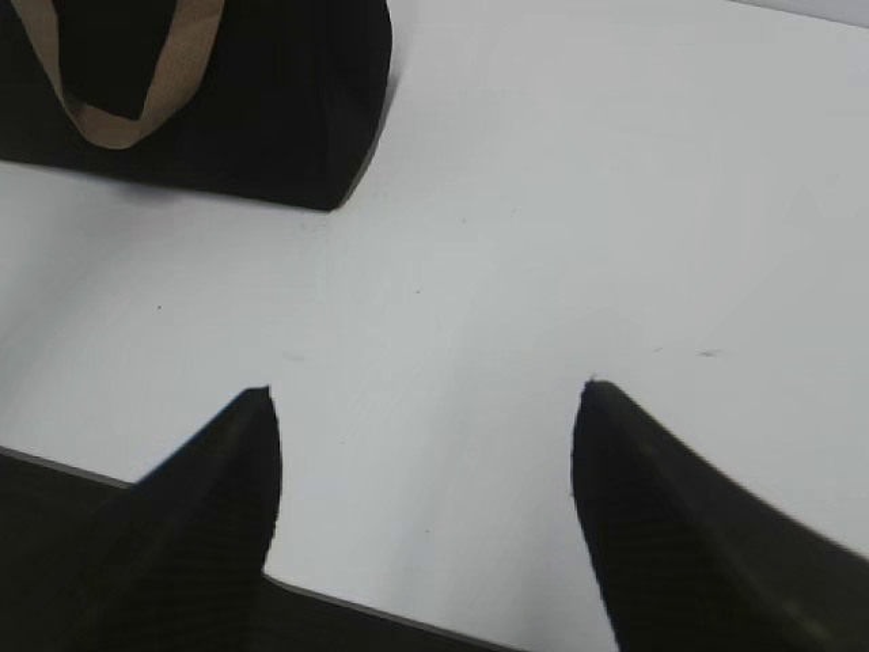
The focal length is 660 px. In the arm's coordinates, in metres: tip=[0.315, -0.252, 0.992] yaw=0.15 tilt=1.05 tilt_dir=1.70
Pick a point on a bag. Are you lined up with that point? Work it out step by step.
Bag: pixel (246, 98)
Spot straight below the gripper: (409, 644)
Offset right in the image ≈ -0.094 m
Offset up in the image ≈ 0.270 m
Image right, in the arm's axes = (cos(yaw), sin(yaw)) = (cos(0.15), sin(0.15)) = (0.989, 0.149)
Image up, in the arm's axes = (-sin(yaw), cos(yaw)) = (-0.149, 0.989)
Move = offset right · image right + offset up · image up = -0.094 · (0.989, 0.149) + 0.270 · (-0.149, 0.989) = (-0.133, 0.253) m
New position = tip + move = (0.315, -0.252) + (-0.133, 0.253) = (0.182, 0.001) m
Distance to move = √((-0.133)² + 0.253²) = 0.286 m
Lined up (within 0.02 m)? 0.286 ≥ 0.02, so no
